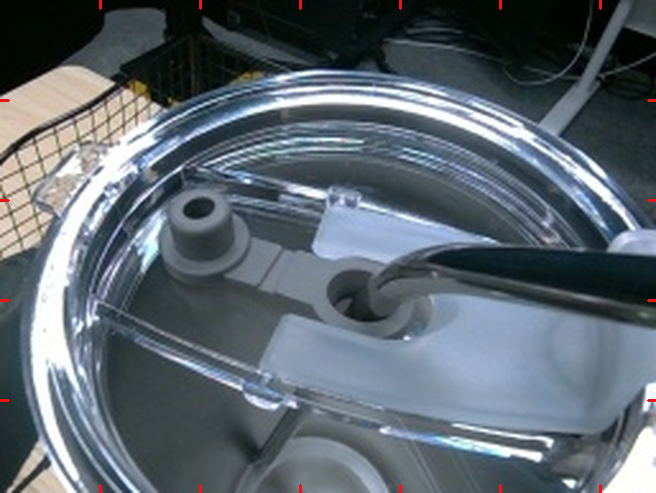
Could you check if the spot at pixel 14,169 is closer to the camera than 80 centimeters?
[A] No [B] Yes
B
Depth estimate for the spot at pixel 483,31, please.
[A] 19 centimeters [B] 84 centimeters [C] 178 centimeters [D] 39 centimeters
C
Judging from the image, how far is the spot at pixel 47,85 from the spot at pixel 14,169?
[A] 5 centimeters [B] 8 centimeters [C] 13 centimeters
C
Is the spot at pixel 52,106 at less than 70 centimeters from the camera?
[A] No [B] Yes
B
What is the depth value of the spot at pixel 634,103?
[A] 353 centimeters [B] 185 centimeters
B
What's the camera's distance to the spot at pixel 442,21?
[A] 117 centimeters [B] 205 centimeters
B
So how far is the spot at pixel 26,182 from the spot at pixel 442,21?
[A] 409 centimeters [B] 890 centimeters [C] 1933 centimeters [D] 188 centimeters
D
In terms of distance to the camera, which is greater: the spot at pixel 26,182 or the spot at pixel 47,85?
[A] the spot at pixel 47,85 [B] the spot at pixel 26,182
A
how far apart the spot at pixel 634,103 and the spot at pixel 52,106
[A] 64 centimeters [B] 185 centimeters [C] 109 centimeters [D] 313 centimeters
B
